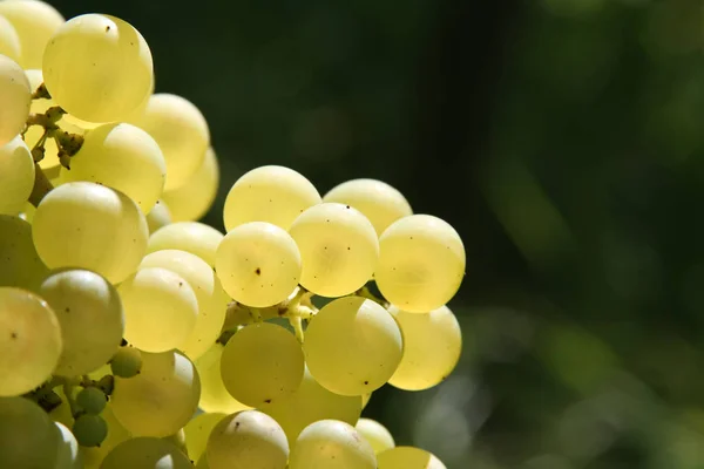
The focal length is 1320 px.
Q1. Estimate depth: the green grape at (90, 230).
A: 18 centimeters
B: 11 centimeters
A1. A: 18 centimeters

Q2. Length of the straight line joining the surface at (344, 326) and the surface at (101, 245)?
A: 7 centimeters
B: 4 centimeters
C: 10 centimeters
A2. B: 4 centimeters

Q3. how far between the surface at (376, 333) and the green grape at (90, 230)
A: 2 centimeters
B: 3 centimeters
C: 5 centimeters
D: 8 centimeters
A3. C: 5 centimeters

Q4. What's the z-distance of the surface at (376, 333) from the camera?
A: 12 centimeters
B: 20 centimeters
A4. B: 20 centimeters

